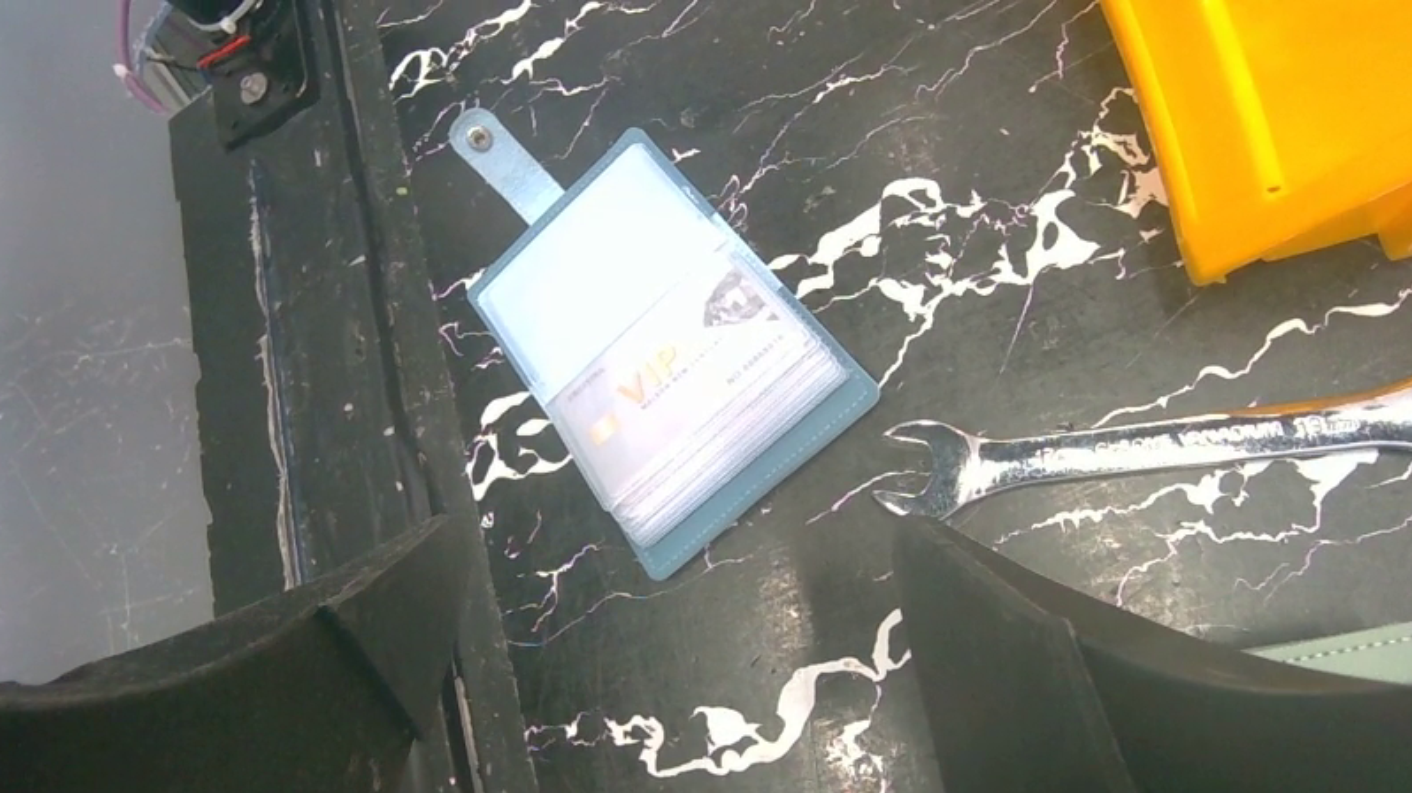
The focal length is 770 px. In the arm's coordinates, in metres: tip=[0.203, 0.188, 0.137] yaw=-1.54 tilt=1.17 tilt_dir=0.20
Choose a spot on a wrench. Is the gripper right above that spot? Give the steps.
Wrench: pixel (1389, 416)
Spot straight below the gripper: (798, 574)
Error right in the picture ≈ 0.167 m
Error up in the picture ≈ 0.035 m
Picture right, in the arm's axes = (cos(yaw), sin(yaw)) = (cos(-1.54), sin(-1.54)) = (0.031, -1.000)
Picture up, in the arm's axes = (-sin(yaw), cos(yaw)) = (1.000, 0.031)
Move = error right * picture right + error up * picture up = 0.167 * (0.031, -1.000) + 0.035 * (1.000, 0.031) = (0.040, -0.166) m
New position = tip + move = (0.203, 0.188) + (0.040, -0.166) = (0.243, 0.022) m
Length of the move = sqrt(0.040^2 + (-0.166)^2) = 0.171 m
Lined up (within 0.02 m)? 0.171 >= 0.02, so no
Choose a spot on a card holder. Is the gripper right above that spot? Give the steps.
Card holder: pixel (696, 384)
Spot straight below the gripper: (798, 574)
Error right in the picture ≈ -0.029 m
Error up in the picture ≈ 0.066 m
Picture right, in the arm's axes = (cos(yaw), sin(yaw)) = (cos(-1.54), sin(-1.54)) = (0.031, -1.000)
Picture up, in the arm's axes = (-sin(yaw), cos(yaw)) = (1.000, 0.031)
Move = error right * picture right + error up * picture up = -0.029 * (0.031, -1.000) + 0.066 * (1.000, 0.031) = (0.065, 0.031) m
New position = tip + move = (0.203, 0.188) + (0.065, 0.031) = (0.268, 0.219) m
Length of the move = sqrt(0.065^2 + 0.031^2) = 0.072 m
Lined up (within 0.02 m)? 0.072 >= 0.02, so no
